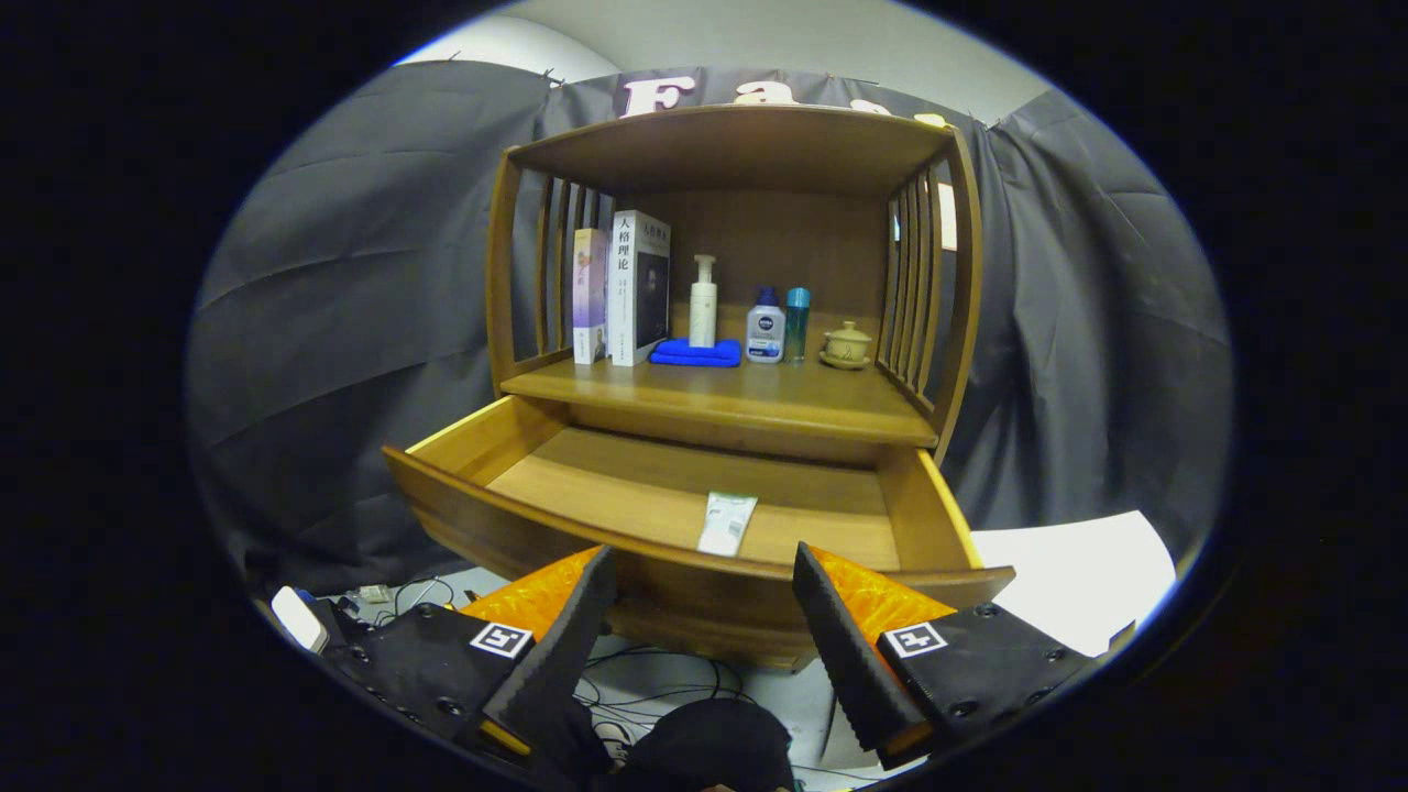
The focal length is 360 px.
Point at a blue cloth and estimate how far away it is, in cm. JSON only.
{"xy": [721, 355], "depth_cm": 53.6}
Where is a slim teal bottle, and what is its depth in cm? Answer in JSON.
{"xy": [799, 298], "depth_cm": 53.0}
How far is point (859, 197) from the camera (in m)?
0.518
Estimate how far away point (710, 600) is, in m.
0.173
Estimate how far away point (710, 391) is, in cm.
41.7
